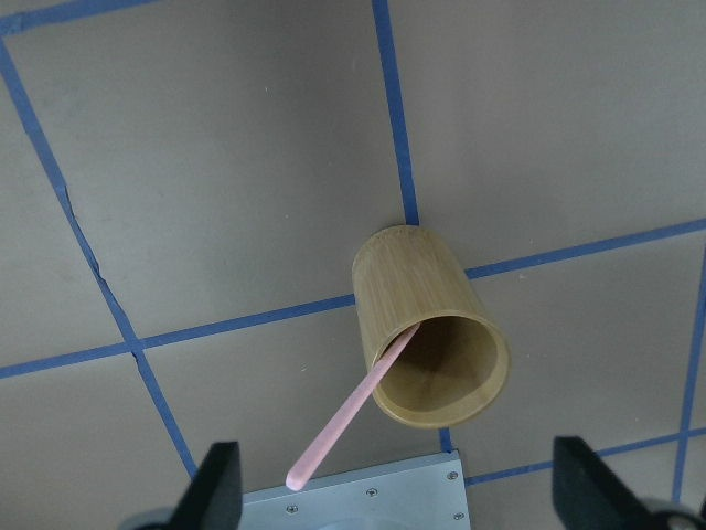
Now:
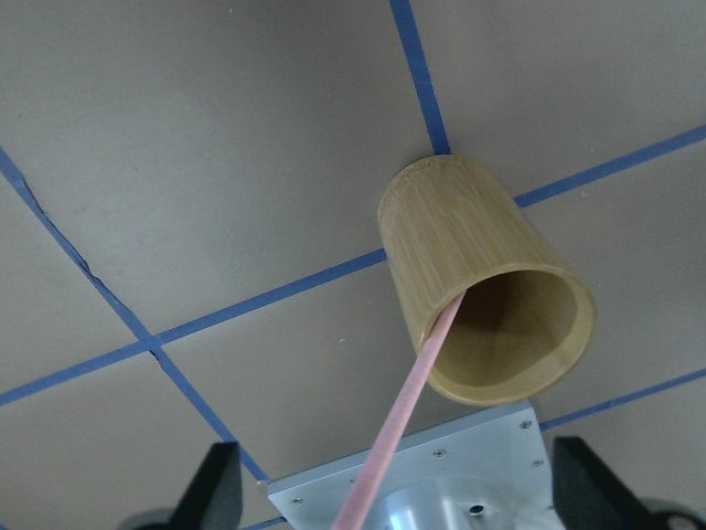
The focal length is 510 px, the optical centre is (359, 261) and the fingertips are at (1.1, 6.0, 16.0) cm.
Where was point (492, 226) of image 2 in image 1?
[441, 283]
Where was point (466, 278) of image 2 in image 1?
[415, 316]
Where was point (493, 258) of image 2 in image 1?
[437, 304]
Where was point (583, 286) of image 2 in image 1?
[502, 337]
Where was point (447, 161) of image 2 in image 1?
[415, 230]
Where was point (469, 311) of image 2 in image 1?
[415, 354]
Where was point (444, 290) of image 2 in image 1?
[397, 323]
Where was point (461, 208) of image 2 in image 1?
[420, 266]
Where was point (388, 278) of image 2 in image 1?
[354, 319]
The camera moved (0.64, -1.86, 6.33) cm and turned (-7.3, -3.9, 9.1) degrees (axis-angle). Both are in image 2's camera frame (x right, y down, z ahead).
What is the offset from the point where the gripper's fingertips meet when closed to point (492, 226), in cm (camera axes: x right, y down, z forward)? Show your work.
In image 1: (441, 283)
Lens distortion: small
Without the rotation = (441, 283) rotated by (7.3, 3.9, -9.1) degrees = (475, 202)
Shift in y = 202 - 226 = -24 px
Pixels from centre = 202 - 261 = -59 px
Depth = (focal length * move down - pixels from centre * move ahead) / shift = (510 * (-1.86) - (-59) * 6.33) / (-24) = (-948.6 - (-373.47)) / (-24) = -575.13 / (-24) = 24.0 cm
Right of the camera = (x - centre x) * depth / focal length = (492 - 359) * 24.0 / 510 = 6.3 cm
Down from the camera = (y - centre y) * depth / focal length = (226 - 261) * 24.0 / 510 = -1.6 cm
From the fingertips = (right, down, depth) - fingertips = (6.3, -1.6, 24.0) - (1.1, 6.0, 16.0) = (5.2, -7.6, 8.0) cm
Is that point where the fingertips would close? no
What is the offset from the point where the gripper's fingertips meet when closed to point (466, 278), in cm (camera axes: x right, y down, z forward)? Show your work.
In image 1: (415, 316)
Lens distortion: small
Without the rotation = (415, 316) rotated by (7.3, 3.9, -9.1) degrees = (453, 239)
Shift in y = 239 - 278 = -39 px
Pixels from centre = 239 - 261 = -22 px
Depth = (focal length * move down - pixels from centre * move ahead) / shift = (510 * (-1.86) - (-22) * 6.33) / (-39) = (-948.6 - (-139.26)) / (-39) = -809.34 / (-39) = 20.8 cm
Right of the camera = (x - centre x) * depth / focal length = (466 - 359) * 20.8 / 510 = 4.4 cm
Down from the camera = (y - centre y) * depth / focal length = (278 - 261) * 20.8 / 510 = 0.7 cm
From the fingertips = (right, down, depth) - fingertips = (4.4, 0.7, 20.8) - (1.1, 6.0, 16.0) = (3.3, -5.3, 4.8) cm
Is that point where the fingertips would close? no
